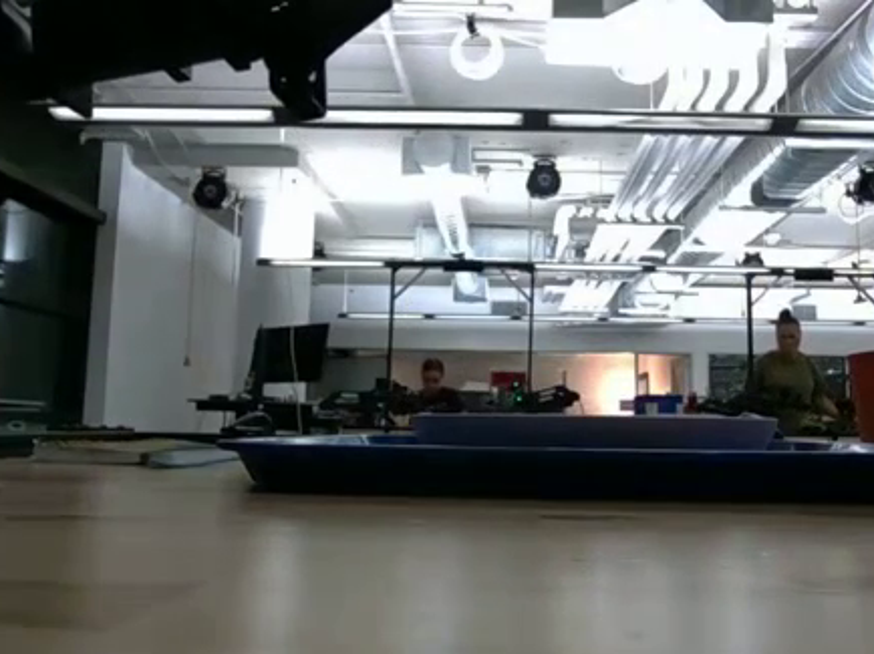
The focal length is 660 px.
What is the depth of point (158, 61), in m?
0.41
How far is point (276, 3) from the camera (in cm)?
37.5
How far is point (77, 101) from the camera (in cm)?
42.2
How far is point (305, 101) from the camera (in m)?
0.47
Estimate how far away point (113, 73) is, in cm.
41.9
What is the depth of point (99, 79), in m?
0.42
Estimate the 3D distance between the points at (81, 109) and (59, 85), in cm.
2.1
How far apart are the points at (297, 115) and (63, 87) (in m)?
0.14
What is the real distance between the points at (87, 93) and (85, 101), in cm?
0.7
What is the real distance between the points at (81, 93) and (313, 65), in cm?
14.9
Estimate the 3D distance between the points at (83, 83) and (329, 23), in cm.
16.5
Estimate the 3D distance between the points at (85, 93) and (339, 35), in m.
0.17
